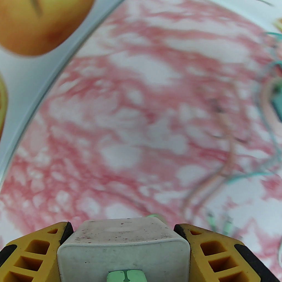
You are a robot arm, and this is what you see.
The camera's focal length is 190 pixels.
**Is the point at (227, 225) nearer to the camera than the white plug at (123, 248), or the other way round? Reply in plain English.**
The white plug at (123, 248).

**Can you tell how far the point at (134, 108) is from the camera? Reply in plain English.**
9.9 in or so.

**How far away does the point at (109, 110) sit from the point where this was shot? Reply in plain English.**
Its depth is about 9.9 in.

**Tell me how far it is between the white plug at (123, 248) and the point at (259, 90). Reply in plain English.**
That's roughly 12.6 in.

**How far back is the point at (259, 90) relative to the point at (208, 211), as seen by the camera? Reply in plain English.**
The point at (259, 90) sits 1.6 in further back.

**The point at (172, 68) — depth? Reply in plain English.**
Somewhere near 10.5 in.

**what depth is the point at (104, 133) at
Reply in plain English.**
Approximately 9.7 in.

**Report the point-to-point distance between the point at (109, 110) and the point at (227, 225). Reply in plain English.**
Close to 9.0 in.

